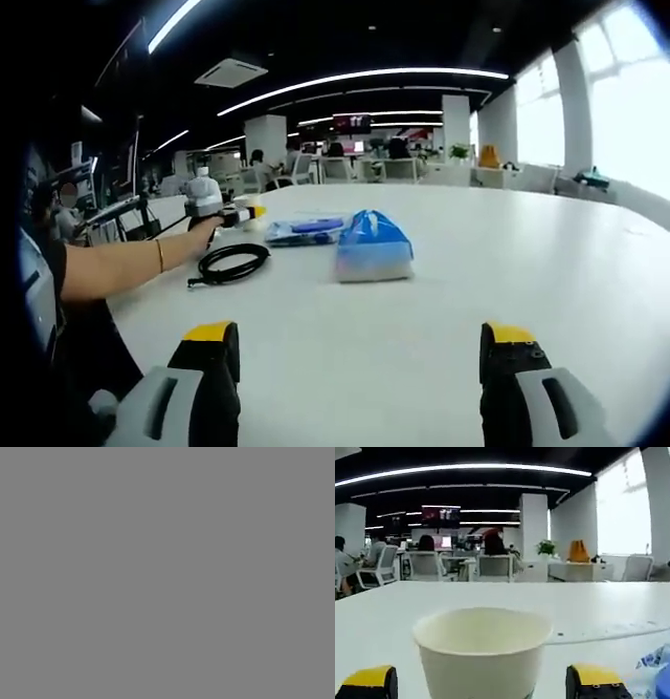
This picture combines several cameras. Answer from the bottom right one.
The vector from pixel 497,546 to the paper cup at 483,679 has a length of 2.70 m.
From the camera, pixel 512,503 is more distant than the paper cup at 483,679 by 5.51 m.
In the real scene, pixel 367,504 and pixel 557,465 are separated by 4.92 m, point to point.
